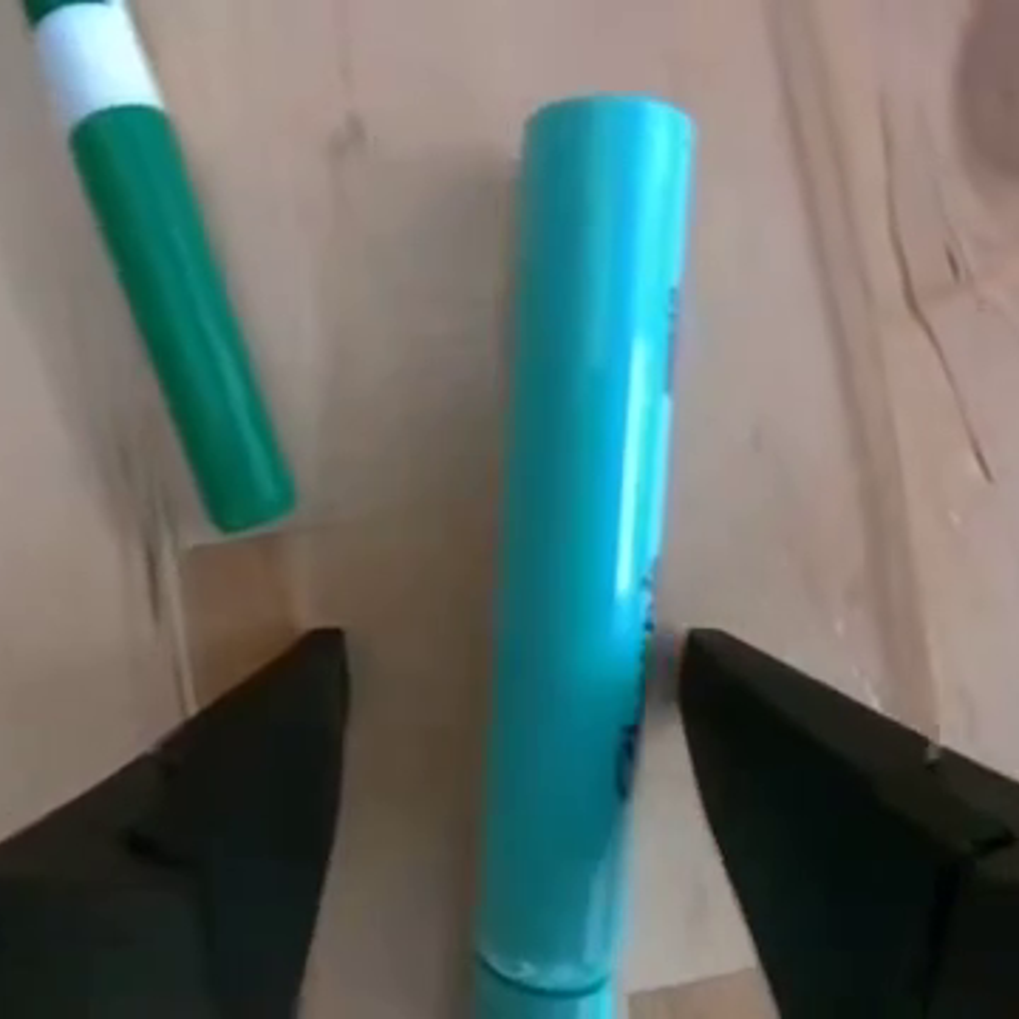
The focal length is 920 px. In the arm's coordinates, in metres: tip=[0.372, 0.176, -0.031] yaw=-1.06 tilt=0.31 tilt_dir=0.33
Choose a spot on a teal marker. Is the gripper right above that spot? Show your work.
Teal marker: at (576, 539)
Spot straight below the gripper: (522, 663)
Offset right in the image ≈ -0.001 m
Offset up in the image ≈ 0.018 m
Image right, in the arm's axes = (cos(yaw), sin(yaw)) = (cos(-1.06), sin(-1.06)) = (0.489, -0.872)
Image up, in the arm's axes = (-sin(yaw), cos(yaw)) = (0.872, 0.489)
Move = offset right · image right + offset up · image up = -0.001 · (0.489, -0.872) + 0.018 · (0.872, 0.489) = (0.015, 0.010) m
Goal = tip + move = (0.372, 0.176) + (0.015, 0.010) = (0.387, 0.186) m
Distance to move = √(0.015² + 0.010²) = 0.018 m
Lined up (within 0.02 m)? 0.018 < 0.02, so yes
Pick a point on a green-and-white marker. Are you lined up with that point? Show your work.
Green-and-white marker: at (165, 270)
Spot straight below the gripper: (522, 663)
Offset right in the image ≈ -0.035 m
Offset up in the image ≈ 0.040 m
Image right, in the arm's axes = (cos(yaw), sin(yaw)) = (cos(-1.06), sin(-1.06)) = (0.489, -0.872)
Image up, in the arm's axes = (-sin(yaw), cos(yaw)) = (0.872, 0.489)
Move = offset right · image right + offset up · image up = -0.035 · (0.489, -0.872) + 0.040 · (0.872, 0.489) = (0.018, 0.050) m
Goal = tip + move = (0.372, 0.176) + (0.018, 0.050) = (0.390, 0.226) m
Distance to move = √(0.018² + 0.050²) = 0.053 m
Lined up (within 0.02 m)? 0.053 ≥ 0.02, so no
